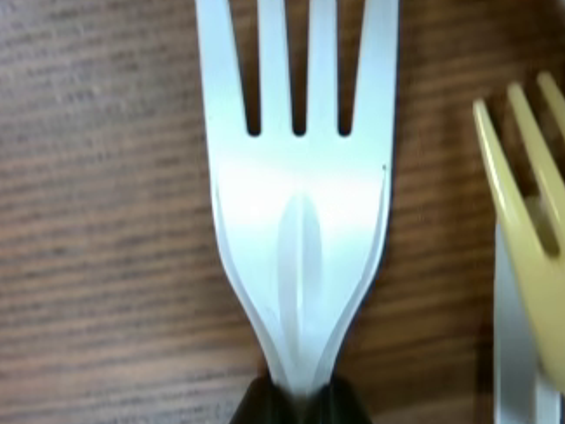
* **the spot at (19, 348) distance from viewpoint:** 10 cm
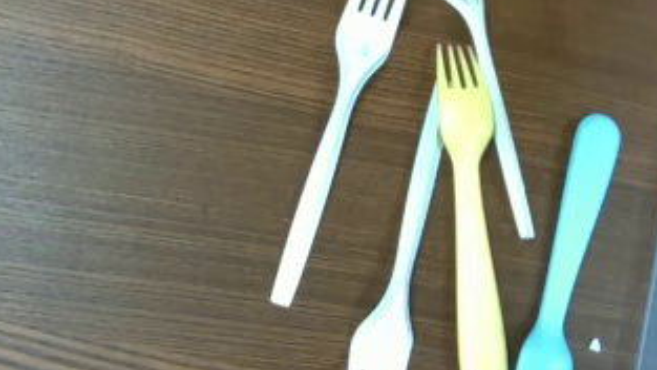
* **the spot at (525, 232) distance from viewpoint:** 31 cm
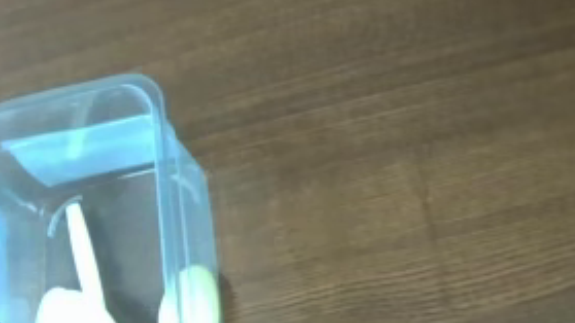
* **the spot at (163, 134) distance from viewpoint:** 34 cm
